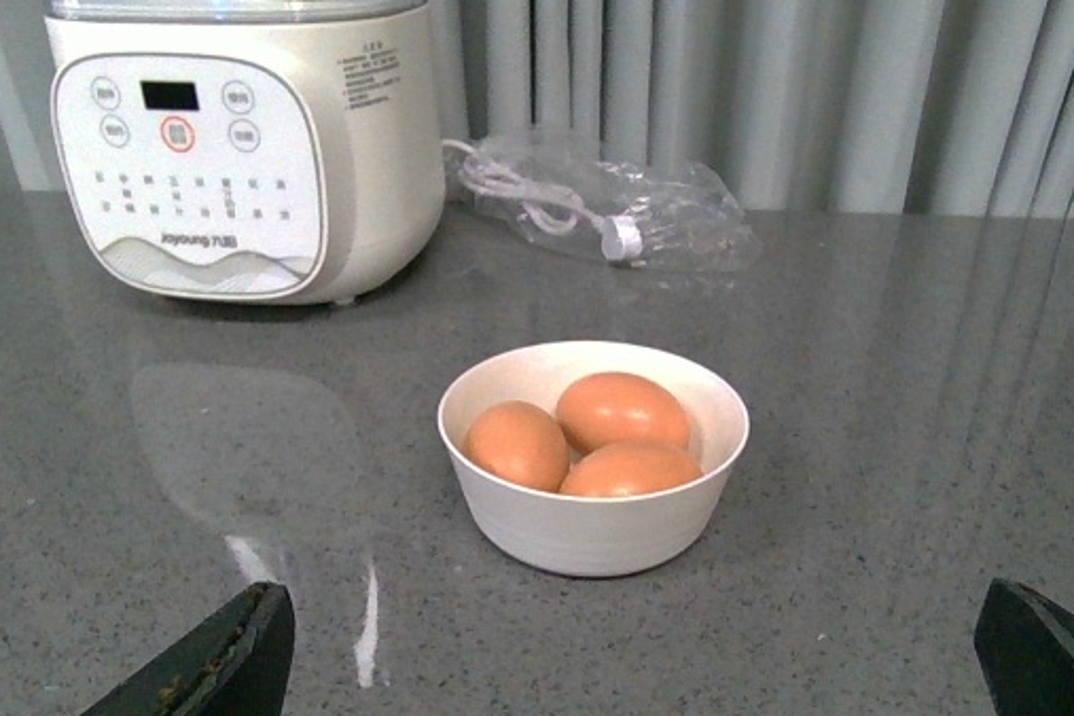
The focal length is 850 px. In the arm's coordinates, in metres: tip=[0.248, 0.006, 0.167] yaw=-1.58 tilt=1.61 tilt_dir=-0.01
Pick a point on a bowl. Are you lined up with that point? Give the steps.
Bowl: at (592, 537)
Going straight down, the gripper lands: below the image
Error right in the image ≈ 0.004 m
Error up in the image ≈ 0.159 m
Image right, in the arm's axes = (cos(yaw), sin(yaw)) = (cos(-1.58), sin(-1.58)) = (-0.009, -1.000)
Image up, in the arm's axes = (-sin(yaw), cos(yaw)) = (1.000, -0.009)
Move = error right * image right + error up * image up = 0.004 * (-0.009, -1.000) + 0.159 * (1.000, -0.009) = (0.159, -0.005) m
New position = tip + move = (0.248, 0.006) + (0.159, -0.005) = (0.407, 0.001) m
Length of the move = sqrt(0.159^2 + (-0.005)^2) = 0.159 m
Lined up (within 0.02 m)? 0.159 >= 0.02, so no
